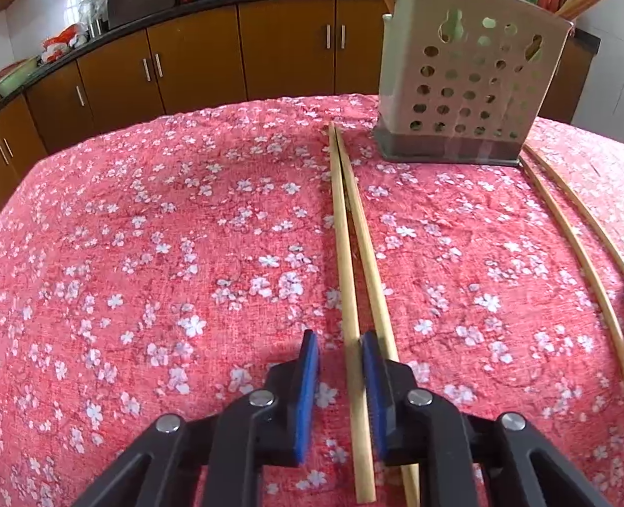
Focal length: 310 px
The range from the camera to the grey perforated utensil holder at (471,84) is 16.8cm.
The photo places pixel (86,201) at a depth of 21.6cm.
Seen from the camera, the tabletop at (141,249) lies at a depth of 17.4cm.
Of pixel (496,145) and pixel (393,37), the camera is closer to pixel (393,37).
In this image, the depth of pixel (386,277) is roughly 15.3cm.
